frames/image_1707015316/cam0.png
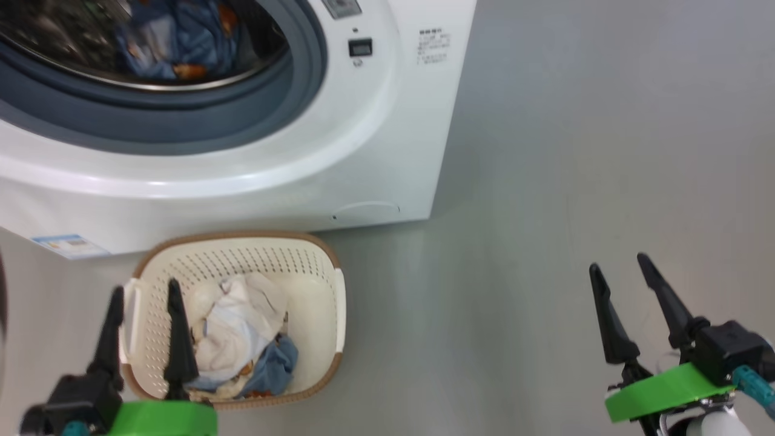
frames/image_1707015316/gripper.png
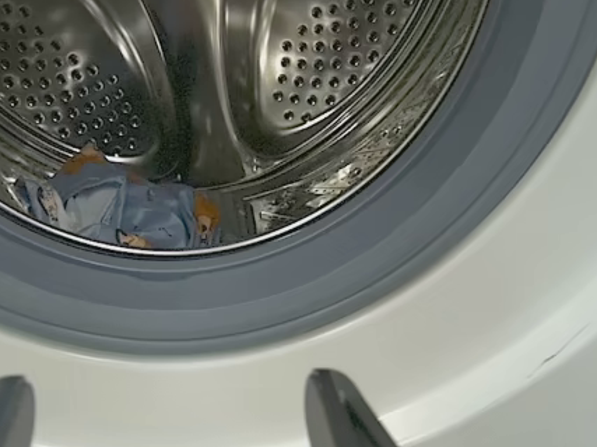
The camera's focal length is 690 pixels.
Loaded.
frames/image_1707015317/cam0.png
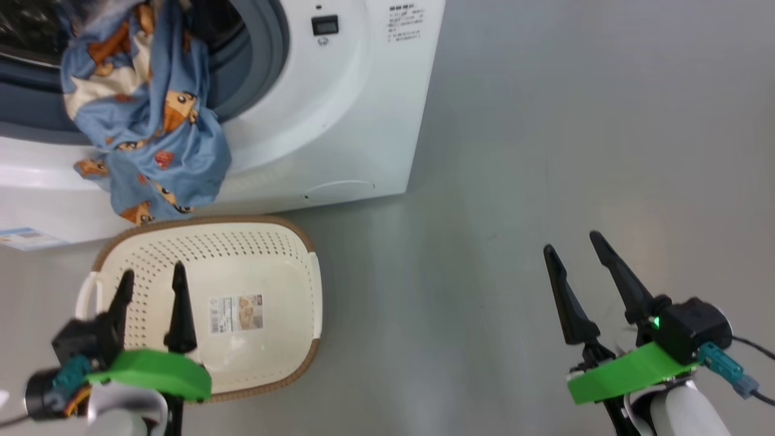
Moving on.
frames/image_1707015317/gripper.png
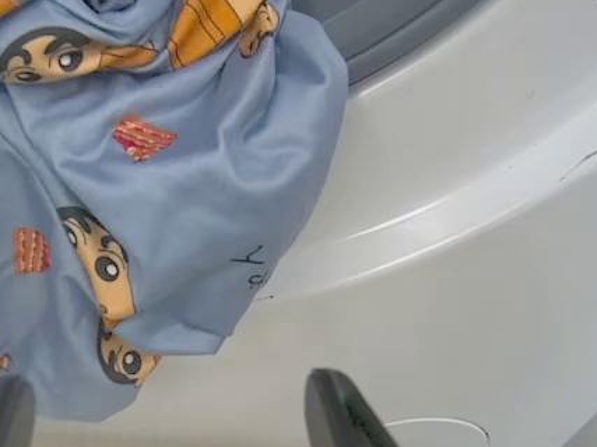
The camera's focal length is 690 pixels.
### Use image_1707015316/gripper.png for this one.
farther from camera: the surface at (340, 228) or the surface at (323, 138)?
The surface at (323, 138).

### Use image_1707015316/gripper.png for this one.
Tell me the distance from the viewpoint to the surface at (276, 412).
~35.1 cm.

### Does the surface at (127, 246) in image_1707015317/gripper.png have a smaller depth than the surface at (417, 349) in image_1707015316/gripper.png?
Yes.

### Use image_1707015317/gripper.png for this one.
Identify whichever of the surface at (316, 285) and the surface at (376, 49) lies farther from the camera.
The surface at (316, 285).

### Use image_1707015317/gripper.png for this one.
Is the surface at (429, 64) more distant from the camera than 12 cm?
Yes.

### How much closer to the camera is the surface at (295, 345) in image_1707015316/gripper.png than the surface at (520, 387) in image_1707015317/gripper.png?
5.4 cm.

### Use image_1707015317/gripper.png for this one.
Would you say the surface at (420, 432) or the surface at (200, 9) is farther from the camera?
The surface at (420, 432).

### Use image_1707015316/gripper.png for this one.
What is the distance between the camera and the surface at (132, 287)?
~32.8 cm.

